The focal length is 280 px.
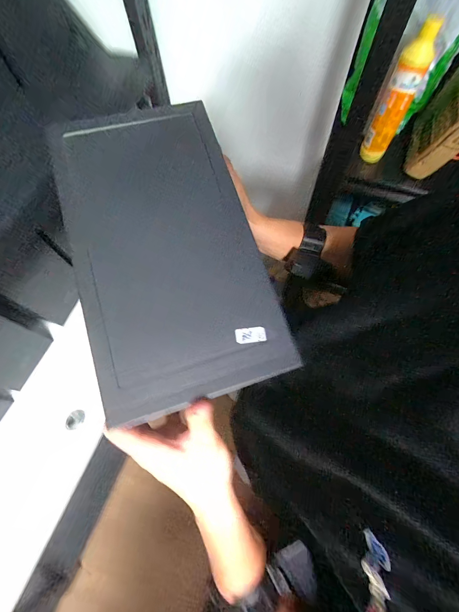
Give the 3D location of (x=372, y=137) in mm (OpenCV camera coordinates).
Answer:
(310, -367, 612)

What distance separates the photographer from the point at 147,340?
0.26 metres

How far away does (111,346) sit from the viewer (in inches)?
9.70

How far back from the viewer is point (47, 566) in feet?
3.75

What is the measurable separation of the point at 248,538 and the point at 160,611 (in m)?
1.52

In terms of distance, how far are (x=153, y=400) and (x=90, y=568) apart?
5.148ft

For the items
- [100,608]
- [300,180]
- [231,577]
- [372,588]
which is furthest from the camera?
[100,608]

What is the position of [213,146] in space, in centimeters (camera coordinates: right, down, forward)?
(-1.7, -17.4, 30.9)

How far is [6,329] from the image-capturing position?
0.74 meters

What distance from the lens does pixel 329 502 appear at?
12.08 inches

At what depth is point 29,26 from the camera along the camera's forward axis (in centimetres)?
55.3

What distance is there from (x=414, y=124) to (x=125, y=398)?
0.89 meters

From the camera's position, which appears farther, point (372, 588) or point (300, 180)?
point (300, 180)

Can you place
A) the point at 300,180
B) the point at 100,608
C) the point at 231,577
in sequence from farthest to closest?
the point at 100,608, the point at 300,180, the point at 231,577

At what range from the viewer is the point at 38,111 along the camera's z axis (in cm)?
60.8

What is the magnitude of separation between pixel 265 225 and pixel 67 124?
0.55 meters

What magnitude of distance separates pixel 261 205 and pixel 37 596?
172.3cm

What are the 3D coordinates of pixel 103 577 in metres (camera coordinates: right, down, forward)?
(-0.559, 1.206, 1.241)

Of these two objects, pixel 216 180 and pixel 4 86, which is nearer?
pixel 216 180

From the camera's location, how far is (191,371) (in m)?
0.25

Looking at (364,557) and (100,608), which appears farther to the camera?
(100,608)

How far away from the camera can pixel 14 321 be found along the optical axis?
0.75 metres

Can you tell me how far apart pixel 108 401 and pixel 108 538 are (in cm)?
157.2
